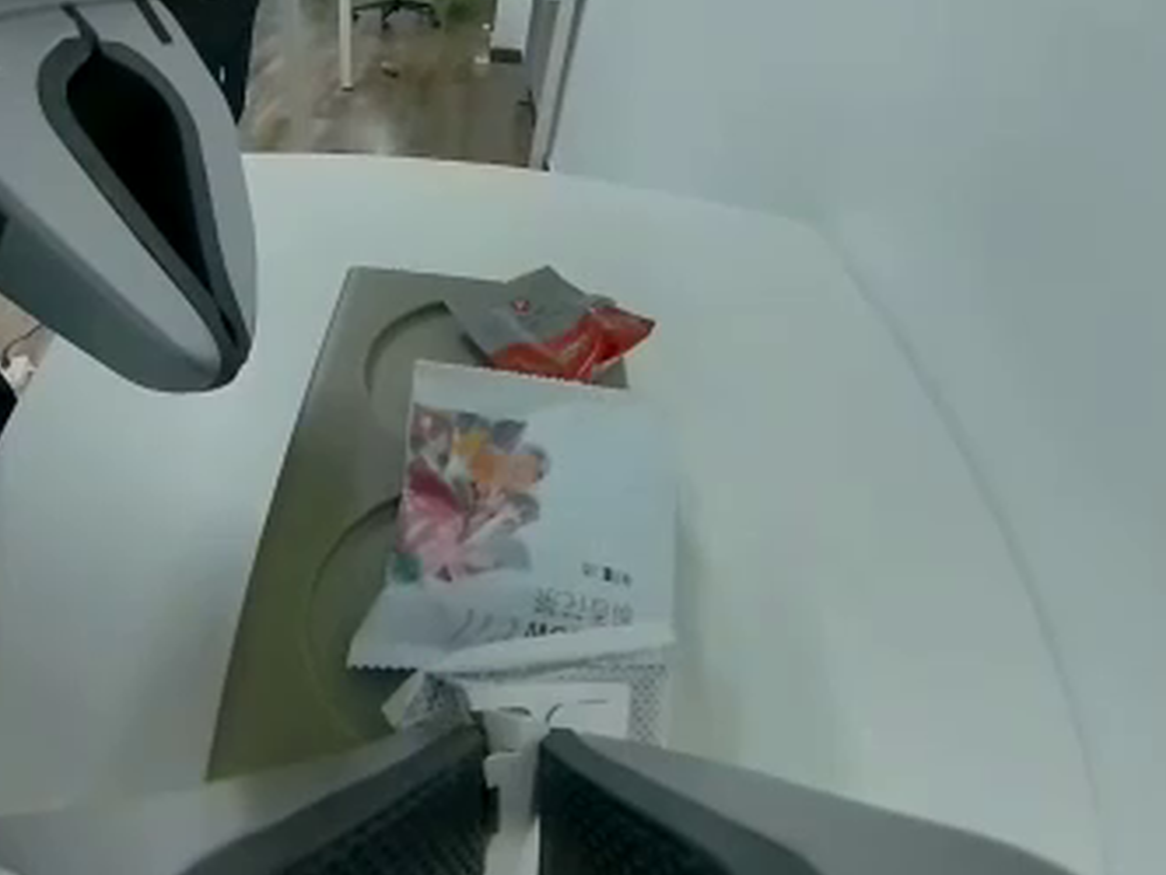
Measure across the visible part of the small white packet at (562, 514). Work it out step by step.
True size: about 8.0 cm
Opposite edges: (400, 514), (674, 514)
Size in pixels = 674 - 400 = 274 px
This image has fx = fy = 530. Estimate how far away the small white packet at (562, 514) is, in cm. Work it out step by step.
Depth = focal length * true size / size in pixels = 530 * 8.0 / 274 = 15.5 cm
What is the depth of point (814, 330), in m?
0.362
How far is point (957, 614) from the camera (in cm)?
24.7
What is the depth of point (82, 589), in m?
0.186
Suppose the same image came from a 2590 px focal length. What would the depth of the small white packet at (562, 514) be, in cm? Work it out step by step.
Depth = focal length * true size / size in pixels = 2590 * 8.0 / 274 = 75.6 cm
